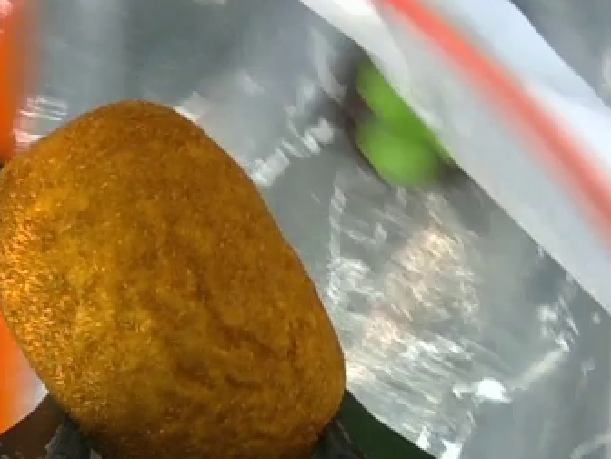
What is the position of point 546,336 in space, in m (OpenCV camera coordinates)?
(0.098, 0.044, 0.305)

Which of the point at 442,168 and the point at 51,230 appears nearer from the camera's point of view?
the point at 51,230

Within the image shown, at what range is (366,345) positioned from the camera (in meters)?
0.323

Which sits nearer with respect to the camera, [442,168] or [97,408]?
[97,408]

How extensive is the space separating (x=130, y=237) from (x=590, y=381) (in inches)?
10.25

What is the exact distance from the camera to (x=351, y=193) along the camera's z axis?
308 mm

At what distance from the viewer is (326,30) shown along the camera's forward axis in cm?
29.4

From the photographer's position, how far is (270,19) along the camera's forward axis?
0.975 feet

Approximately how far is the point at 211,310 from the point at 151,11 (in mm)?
241

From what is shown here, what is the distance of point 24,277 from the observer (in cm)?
9.6

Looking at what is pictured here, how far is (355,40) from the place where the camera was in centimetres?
29.3

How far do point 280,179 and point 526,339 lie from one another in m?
0.123

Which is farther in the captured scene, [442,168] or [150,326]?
[442,168]

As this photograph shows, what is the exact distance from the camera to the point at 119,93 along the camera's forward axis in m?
0.319

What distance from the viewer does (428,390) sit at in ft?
1.058

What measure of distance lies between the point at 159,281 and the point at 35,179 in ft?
0.079

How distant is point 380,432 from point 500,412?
233mm

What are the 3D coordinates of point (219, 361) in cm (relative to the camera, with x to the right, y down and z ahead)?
(-1.2, 1.8, 9.6)

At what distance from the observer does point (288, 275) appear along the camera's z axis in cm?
10.7

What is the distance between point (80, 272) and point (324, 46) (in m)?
0.219

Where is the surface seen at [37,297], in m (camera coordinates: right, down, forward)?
(-0.038, 0.010, 0.096)
